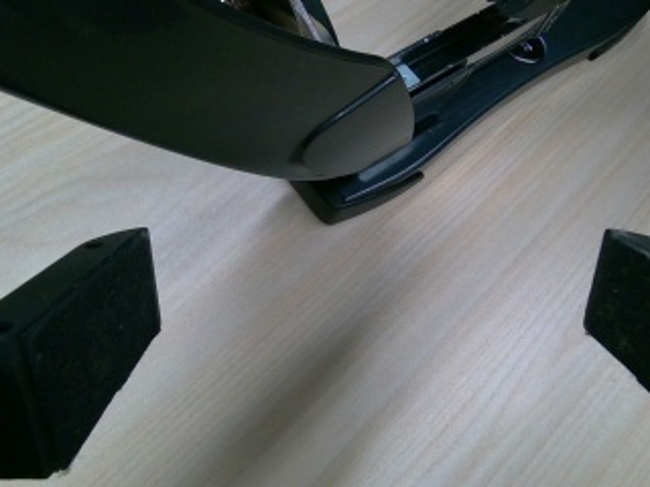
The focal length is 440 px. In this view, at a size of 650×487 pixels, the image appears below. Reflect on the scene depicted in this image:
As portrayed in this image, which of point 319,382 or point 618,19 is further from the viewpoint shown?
point 618,19

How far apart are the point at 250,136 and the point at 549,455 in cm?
16.0

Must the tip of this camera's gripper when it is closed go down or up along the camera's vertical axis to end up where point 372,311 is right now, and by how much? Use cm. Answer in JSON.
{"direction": "down", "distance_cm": 2.5}

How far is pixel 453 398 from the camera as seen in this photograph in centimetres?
16.8

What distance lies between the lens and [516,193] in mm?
203

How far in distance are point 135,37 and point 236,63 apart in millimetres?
18

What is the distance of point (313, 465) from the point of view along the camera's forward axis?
0.512ft

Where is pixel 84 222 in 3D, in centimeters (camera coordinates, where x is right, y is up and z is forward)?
(-9.6, 0.9, 18.0)

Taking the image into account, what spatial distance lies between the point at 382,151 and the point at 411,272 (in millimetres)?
56

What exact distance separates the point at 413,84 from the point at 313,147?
0.073 m

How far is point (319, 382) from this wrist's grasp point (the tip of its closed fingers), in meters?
0.076

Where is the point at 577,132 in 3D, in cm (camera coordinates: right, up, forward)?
(12.9, 5.7, 21.9)

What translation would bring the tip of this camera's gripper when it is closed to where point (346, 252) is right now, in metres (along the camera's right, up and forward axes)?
(-0.005, -0.002, 0.074)

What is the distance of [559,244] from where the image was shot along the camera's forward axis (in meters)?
0.196

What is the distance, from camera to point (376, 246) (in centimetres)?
18.7

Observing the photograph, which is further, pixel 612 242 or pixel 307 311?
pixel 307 311

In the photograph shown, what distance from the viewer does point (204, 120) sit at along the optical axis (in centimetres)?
8.5

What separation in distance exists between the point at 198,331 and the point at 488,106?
0.531 feet

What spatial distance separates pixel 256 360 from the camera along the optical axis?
0.167 meters

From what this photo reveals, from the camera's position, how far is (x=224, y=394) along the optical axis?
16.2cm

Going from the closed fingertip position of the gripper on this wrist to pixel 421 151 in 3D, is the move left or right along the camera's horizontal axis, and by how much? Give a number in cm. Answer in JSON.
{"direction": "right", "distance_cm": 2.9}

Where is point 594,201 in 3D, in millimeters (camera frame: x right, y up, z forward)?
(129, 20, 206)

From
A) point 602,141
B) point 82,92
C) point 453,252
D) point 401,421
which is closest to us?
point 82,92

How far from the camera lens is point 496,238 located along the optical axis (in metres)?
0.194

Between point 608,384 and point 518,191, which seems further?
point 518,191

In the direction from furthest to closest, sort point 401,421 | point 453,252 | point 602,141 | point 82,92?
point 602,141 → point 453,252 → point 401,421 → point 82,92
